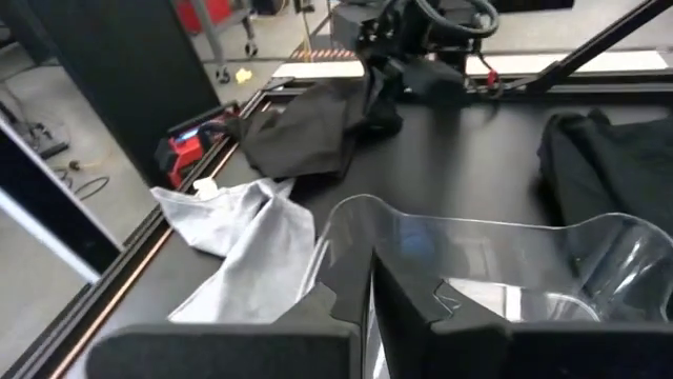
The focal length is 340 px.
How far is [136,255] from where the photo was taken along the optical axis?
1.443ft

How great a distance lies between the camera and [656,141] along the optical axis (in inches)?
17.15

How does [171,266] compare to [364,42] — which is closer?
[364,42]

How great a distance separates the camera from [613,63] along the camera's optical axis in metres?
0.592

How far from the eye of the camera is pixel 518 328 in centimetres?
3.5

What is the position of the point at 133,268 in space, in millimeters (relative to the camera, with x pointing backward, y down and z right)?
(-428, 97, -261)

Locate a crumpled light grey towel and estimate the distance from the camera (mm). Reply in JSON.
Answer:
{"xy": [247, 237], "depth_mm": 357}

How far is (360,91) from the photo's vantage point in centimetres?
60.0

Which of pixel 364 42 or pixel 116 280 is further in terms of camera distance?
pixel 116 280

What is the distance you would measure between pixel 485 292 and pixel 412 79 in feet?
0.755

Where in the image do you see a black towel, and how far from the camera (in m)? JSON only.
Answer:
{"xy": [317, 126], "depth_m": 0.534}

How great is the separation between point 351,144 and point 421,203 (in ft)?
0.522

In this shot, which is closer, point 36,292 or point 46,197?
point 46,197

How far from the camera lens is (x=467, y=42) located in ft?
1.788

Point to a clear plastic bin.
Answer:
(473,264)

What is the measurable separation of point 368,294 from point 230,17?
3.459m

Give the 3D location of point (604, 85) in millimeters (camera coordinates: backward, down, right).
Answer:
(-545, -172, 428)

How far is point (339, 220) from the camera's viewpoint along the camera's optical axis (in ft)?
1.008

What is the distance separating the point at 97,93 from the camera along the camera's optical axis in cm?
137.7

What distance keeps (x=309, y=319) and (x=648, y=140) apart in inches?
22.10
